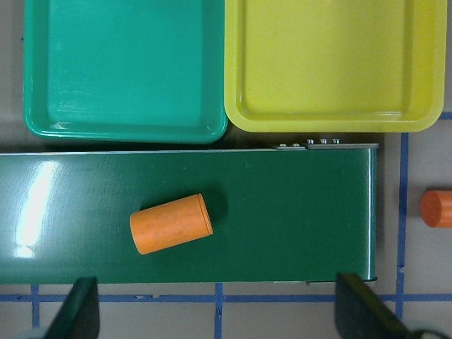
[request] Please say if the yellow tray at (335,39) is on the left or right of the tool. Answer in a sentence.
[reply] Compared with the jaws, the yellow tray at (335,39) is off to the right.
[request] Figure out whether the cylinder at (177,222) lies left or right of the hand. Answer in a sentence.
[reply] Relative to my fingers, the cylinder at (177,222) is on my left.
[request] Relative to the gripper, how far over to the left or right is the green tray at (125,18)? Answer in a sentence.
[reply] The off-center distance of the green tray at (125,18) from the gripper centerline is 0.090m left.
